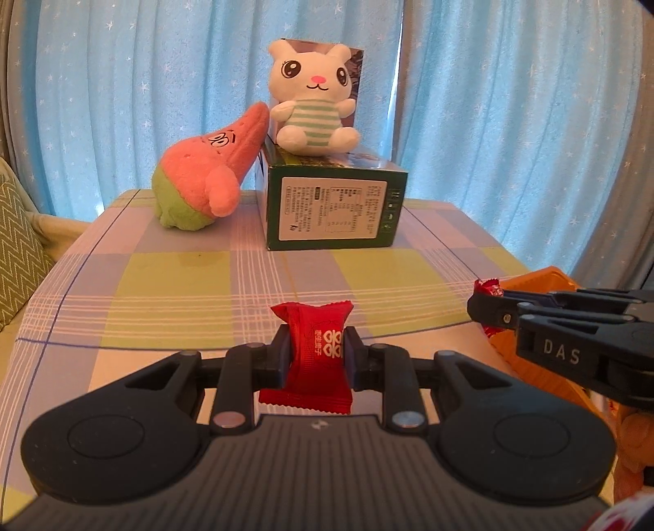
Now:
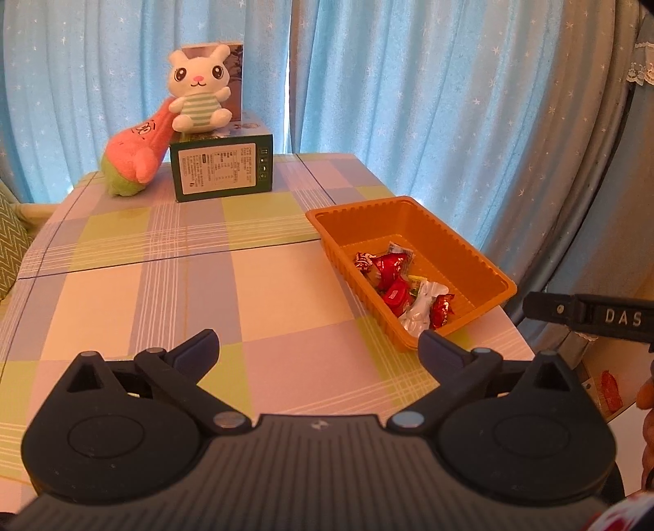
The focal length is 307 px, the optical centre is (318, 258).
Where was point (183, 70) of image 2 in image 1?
[295, 64]
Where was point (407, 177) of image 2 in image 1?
[500, 233]
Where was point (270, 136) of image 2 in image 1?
[405, 174]
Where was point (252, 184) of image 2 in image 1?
[372, 236]
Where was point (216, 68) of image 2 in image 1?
[340, 71]
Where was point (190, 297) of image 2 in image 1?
hidden
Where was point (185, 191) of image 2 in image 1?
[282, 236]
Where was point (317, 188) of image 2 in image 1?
[442, 247]
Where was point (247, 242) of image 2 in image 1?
[393, 324]
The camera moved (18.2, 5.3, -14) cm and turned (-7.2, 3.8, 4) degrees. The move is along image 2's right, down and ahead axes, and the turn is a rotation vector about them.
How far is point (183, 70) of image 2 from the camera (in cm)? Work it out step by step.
In image 1: (295, 64)
Lens distortion: too large to triangulate
Depth by eye: about 45.5 cm
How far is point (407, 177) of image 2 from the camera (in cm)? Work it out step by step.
In image 1: (500, 233)
Lens distortion: too large to triangulate
Depth by eye: about 95.4 cm
